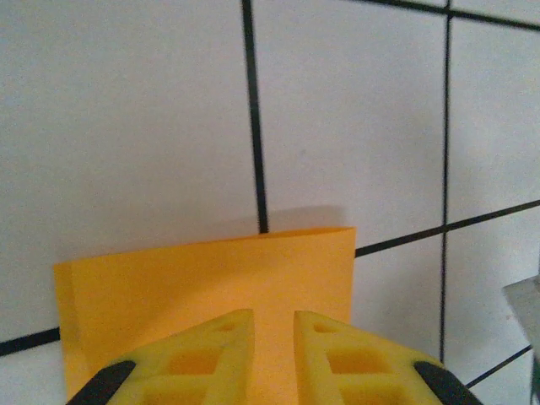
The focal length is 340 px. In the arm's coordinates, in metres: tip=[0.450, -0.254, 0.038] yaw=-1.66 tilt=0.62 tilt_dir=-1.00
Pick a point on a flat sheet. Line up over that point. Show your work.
Flat sheet: pixel (211, 270)
Spot straight below the gripper: (239, 298)
Error right in the picture ≈ -0.010 m
Error up in the picture ≈ 0.011 m
Picture right, in the arm's axes = (cos(yaw), sin(yaw)) = (cos(-1.66), sin(-1.66)) = (-0.089, -0.996)
Picture up, in the arm's axes = (-sin(yaw), cos(yaw)) = (0.996, -0.089)
Move = error right · picture right + error up · picture up = -0.010 · (-0.089, -0.996) + 0.011 · (0.996, -0.089) = (0.012, 0.009) m
Target = tip + move = (0.450, -0.254) + (0.012, 0.009) = (0.462, -0.245) m
Length of the move = √(0.012² + 0.009²) = 0.015 m
Lined up before the move (within 0.02 m)? 0.015 < 0.02, so yes
